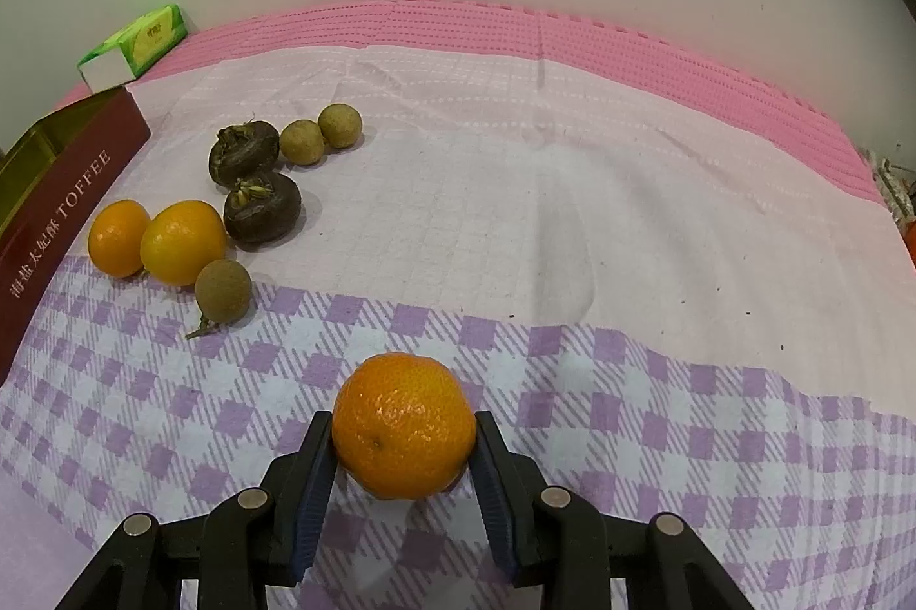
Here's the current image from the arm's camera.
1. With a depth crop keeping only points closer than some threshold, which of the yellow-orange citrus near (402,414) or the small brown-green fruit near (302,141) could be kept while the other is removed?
the yellow-orange citrus
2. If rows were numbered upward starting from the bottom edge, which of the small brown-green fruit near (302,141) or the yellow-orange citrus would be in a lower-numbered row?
the yellow-orange citrus
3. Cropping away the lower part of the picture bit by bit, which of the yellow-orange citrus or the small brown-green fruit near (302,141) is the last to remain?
the small brown-green fruit
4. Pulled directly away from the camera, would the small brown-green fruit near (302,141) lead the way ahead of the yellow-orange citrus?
yes
